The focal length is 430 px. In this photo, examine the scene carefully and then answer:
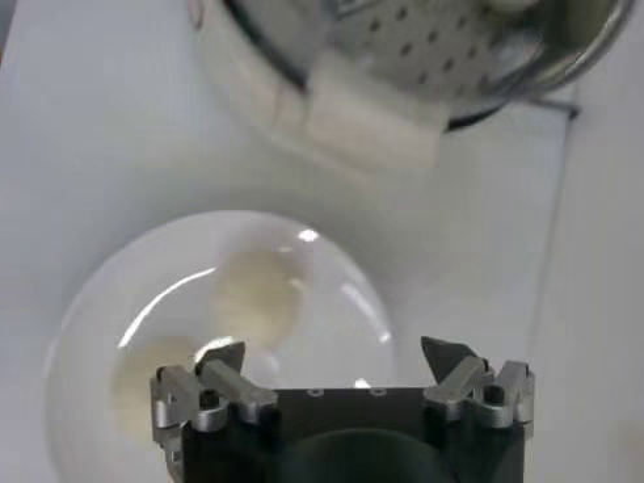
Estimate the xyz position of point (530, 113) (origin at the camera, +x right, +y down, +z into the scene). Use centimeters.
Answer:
(25.6, -15.7, 53.4)

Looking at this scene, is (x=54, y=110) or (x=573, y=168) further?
(x=573, y=168)

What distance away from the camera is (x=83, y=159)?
367mm

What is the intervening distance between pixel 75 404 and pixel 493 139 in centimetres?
50.9

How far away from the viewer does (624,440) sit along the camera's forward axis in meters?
0.399

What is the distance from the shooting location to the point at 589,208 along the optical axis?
1.632 feet

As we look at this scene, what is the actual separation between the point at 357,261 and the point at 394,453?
329mm

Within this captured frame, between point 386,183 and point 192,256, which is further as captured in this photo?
point 386,183

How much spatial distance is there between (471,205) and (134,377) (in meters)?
0.394

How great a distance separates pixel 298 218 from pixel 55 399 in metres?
0.261

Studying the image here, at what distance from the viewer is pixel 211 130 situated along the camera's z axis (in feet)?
1.327

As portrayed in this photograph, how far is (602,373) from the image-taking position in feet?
1.419

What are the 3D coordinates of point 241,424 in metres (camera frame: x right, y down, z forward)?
(-0.027, 0.062, 0.145)

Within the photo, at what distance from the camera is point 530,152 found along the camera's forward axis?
1.743 feet

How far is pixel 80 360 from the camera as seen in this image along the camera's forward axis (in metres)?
0.355

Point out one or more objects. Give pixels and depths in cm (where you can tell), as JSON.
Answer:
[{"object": "steamer", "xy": [420, 53]}, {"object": "baozi", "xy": [259, 292], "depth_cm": 41.0}, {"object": "plate", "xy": [91, 341], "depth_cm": 35.8}]

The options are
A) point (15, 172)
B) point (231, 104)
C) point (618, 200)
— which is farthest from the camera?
point (618, 200)

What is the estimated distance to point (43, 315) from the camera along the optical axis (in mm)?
353
